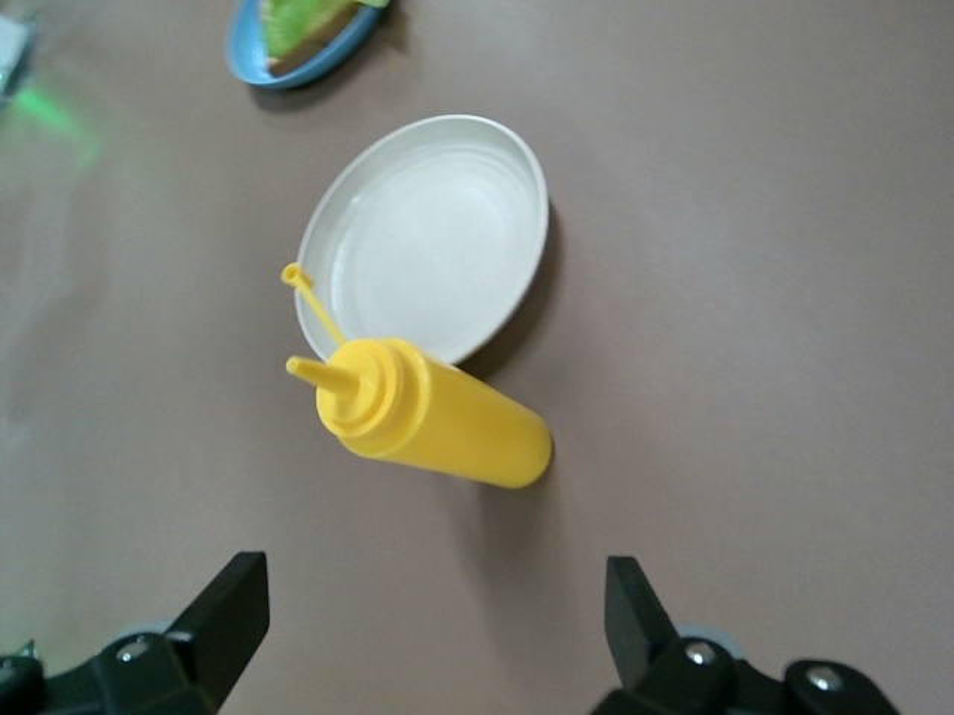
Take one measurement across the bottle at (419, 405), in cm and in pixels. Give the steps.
True size ≈ 4.3 cm
Opposite edges: (407, 463), (430, 357)
Apparent size = sqrt((430 - 407)^2 + (463 - 357)^2) = 108 px
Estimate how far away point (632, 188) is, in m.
0.36
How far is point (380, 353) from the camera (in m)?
0.21
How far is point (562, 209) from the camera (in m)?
0.38
